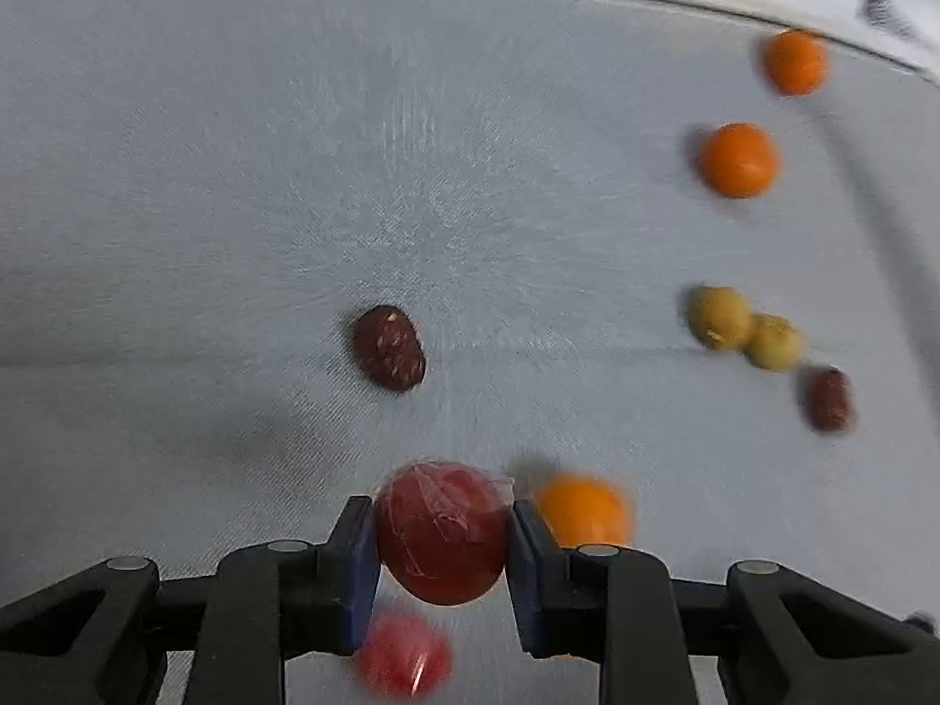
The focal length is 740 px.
[request] If the robot picked up the dark date and carried it to the red wrapped fruit at pixel [444, 564], would that object end up farther from the camera or closer to it than where it started?
[reply] closer
[request] Toward the dark date: must the grey cloth at pixel [173, 175] shift left or right in the frame?
[reply] right
[request] How must the orange at pixel [584, 510] translate in the camera frame (left/right, up/down, forward/back) to arrive where the grey cloth at pixel [173, 175] is?
[reply] 15.2 centimetres to the left / 12.1 centimetres up / 2.2 centimetres forward
[request] Is the dark date narrow enough for the fingers, given they open to 1 centimetre?
[reply] no
